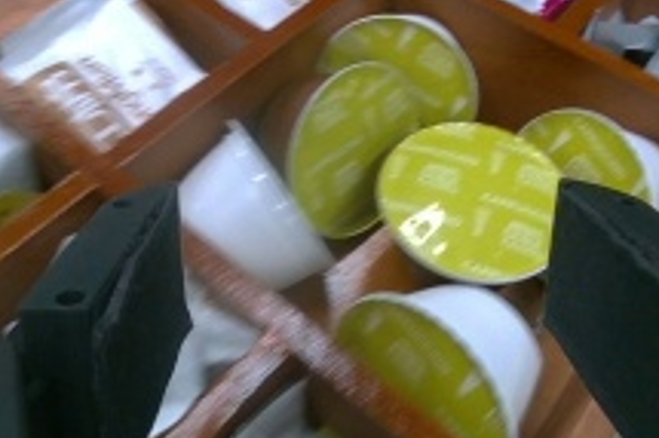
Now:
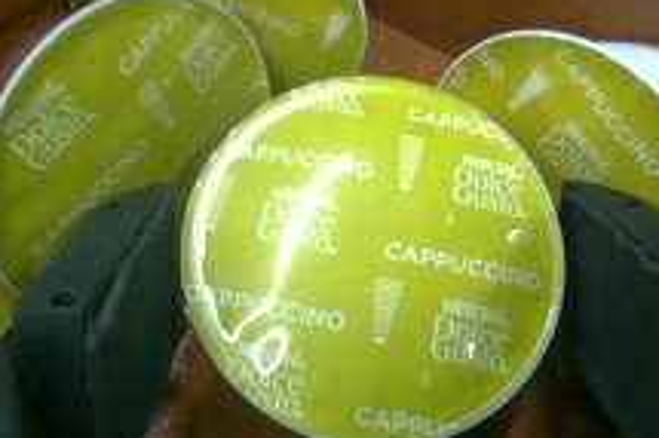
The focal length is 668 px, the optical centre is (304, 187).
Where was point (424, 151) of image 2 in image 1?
[504, 159]
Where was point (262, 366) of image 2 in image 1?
[418, 237]
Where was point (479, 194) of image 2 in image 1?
[532, 181]
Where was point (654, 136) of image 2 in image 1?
[622, 160]
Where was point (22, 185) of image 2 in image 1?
[312, 137]
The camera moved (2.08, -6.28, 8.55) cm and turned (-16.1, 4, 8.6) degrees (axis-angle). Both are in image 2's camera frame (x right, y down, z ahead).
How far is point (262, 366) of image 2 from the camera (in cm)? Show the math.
Same point in image 1: (418, 237)
Lens distortion: small
Corrected for the turn = (418, 237) rotated by (16.1, -4, -8.6) degrees = (364, 34)
Disparity in y = 34 - 366 = -332 px
Pixels from centre = 34 - 187 = -153 px
Depth = (focal length · move down - pixels from centre · move ahead) / disparity = (668 · (-6.28) - (-153) · 8.55) / (-332) = (-4195.04 - (-1308.15)) / (-332) = -2886.89 / (-332) = 8.7 cm
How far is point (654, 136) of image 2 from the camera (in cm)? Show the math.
Same point in image 1: (622, 160)
Lens distortion: small
Corrected for the turn = (622, 160) rotated by (16.1, -4, -8.6) degrees = (562, -78)
Disparity in y = -78 - 136 = -214 px
Pixels from centre = -78 - 187 = -265 px
Depth = (focal length · move down - pixels from centre · move ahead) / disparity = (668 · (-6.28) - (-265) · 8.55) / (-214) = (-4195.04 - (-2265.75)) / (-214) = -1929.29 / (-214) = 9.0 cm
